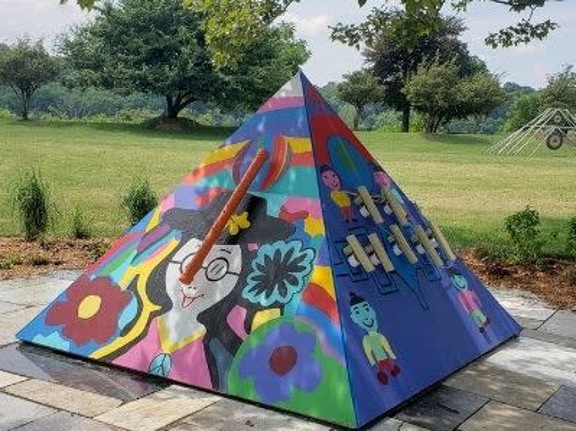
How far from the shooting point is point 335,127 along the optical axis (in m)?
5.94

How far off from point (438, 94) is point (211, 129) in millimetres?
15849

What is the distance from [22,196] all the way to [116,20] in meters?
41.6

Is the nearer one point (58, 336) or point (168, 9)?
point (58, 336)

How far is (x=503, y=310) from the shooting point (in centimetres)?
682

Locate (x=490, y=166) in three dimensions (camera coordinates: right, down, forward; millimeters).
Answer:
(8397, -2037, 30989)

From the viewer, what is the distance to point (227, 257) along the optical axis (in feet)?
17.8

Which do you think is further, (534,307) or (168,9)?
(168,9)

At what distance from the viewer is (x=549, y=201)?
64.7ft

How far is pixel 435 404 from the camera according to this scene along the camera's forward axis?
487cm

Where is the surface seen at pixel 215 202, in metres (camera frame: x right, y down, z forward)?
(-0.56, -0.10, 5.74)

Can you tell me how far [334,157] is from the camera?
18.8 feet

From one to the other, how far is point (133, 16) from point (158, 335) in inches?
1842

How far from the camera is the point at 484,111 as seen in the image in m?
53.9

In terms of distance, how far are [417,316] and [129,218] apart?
22.9 ft

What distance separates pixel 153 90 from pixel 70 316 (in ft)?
143

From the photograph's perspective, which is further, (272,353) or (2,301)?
(2,301)

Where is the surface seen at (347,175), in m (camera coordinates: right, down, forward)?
(0.46, -0.31, 5.75)

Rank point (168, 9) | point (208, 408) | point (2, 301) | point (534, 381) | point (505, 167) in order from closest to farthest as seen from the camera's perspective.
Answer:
1. point (208, 408)
2. point (534, 381)
3. point (2, 301)
4. point (505, 167)
5. point (168, 9)

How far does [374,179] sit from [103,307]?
2.37 metres

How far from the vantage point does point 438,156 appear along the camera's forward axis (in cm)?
3572

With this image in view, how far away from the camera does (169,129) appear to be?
155 feet

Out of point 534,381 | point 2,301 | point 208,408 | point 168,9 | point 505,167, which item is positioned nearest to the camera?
point 208,408
